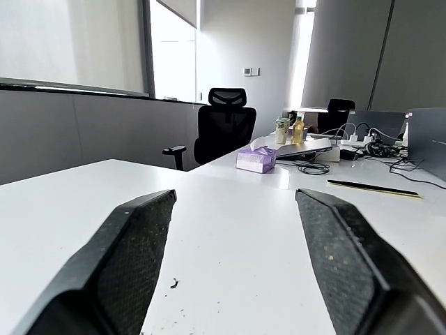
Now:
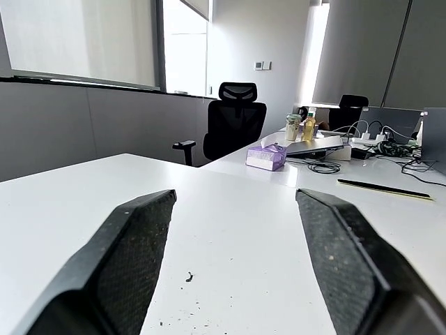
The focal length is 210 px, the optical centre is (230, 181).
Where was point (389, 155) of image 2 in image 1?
[377, 155]
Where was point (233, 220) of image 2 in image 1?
[223, 223]
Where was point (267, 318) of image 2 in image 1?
[259, 323]
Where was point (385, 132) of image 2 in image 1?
[372, 134]
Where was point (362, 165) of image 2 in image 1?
[351, 166]
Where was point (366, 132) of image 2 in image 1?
[353, 134]
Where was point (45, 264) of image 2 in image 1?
[21, 275]
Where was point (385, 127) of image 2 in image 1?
[372, 129]
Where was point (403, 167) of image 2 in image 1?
[391, 167]
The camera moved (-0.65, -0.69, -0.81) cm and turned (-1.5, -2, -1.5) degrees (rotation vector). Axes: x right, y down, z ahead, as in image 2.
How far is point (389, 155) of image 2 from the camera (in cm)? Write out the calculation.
Match in image 1: (377, 155)
Lens distortion: small
Corrected for the turn = (377, 155) rotated by (1.5, 2, 1.5) degrees = (389, 153)
Disparity in y = 153 - 155 = -2 px, too small to triangulate
Depth by eye ~ 98.6 cm
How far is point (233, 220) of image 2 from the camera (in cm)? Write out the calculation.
Match in image 1: (223, 223)
Lens distortion: small
Corrected for the turn = (223, 223) rotated by (1.5, 2, 1.5) degrees = (229, 217)
Disparity in x = 229 - 233 = -4 px, too small to triangulate
Depth by eye ~ 35.6 cm
